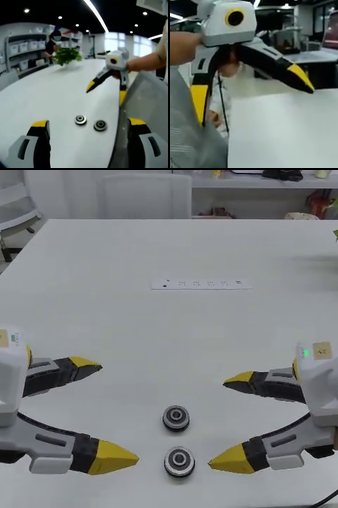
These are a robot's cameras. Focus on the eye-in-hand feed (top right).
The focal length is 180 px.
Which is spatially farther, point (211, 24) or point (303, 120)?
point (303, 120)

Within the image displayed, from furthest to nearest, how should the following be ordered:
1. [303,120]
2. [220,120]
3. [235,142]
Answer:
[220,120], [303,120], [235,142]

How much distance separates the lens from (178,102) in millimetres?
299

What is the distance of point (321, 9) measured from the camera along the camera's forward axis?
4400mm

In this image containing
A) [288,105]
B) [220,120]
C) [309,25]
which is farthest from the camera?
[309,25]

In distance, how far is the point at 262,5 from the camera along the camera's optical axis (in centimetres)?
473.2

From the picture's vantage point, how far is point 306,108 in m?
0.48

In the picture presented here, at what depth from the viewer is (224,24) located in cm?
23.8

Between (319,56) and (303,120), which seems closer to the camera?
(303,120)

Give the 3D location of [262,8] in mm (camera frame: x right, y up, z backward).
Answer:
(114, 2152, -4806)

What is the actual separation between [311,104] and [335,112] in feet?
0.26

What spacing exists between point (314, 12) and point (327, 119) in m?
4.90

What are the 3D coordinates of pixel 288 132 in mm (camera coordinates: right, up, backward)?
(72, -103, -369)

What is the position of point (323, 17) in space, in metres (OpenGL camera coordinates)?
(1.666, 1.837, -4.310)

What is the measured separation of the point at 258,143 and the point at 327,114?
203mm

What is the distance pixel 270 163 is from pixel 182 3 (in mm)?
4841

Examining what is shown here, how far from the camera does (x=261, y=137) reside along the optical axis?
0.36m

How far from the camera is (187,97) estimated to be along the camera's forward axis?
0.33m

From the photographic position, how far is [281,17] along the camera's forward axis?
131.45 inches

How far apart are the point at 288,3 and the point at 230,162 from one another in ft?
16.67

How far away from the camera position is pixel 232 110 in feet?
1.72

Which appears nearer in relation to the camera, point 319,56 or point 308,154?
point 308,154

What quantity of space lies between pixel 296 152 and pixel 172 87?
9.95 inches
